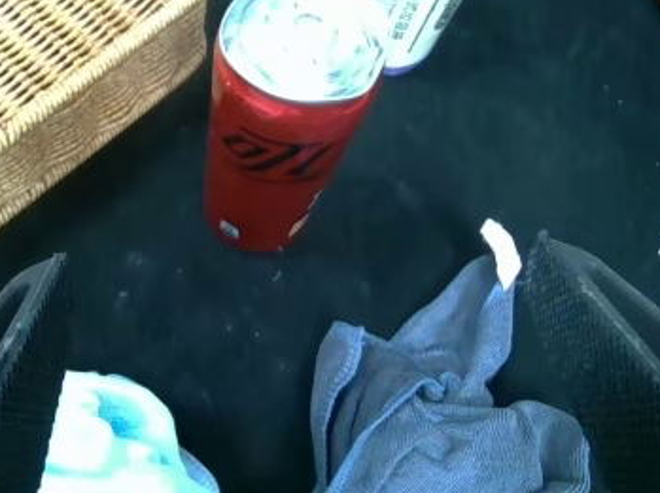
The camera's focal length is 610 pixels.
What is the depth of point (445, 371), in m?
0.290
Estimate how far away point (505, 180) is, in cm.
35.4
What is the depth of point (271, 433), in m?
0.301
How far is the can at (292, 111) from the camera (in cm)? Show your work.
True size ≈ 5.0 cm
Edge pixels: (213, 90), (355, 129)
Size in the image = √((355 - 213)² + (129 - 90)²) = 147 px
Depth = focal length · true size / size in the image = 610 · 5.0 / 147 = 20.7 cm
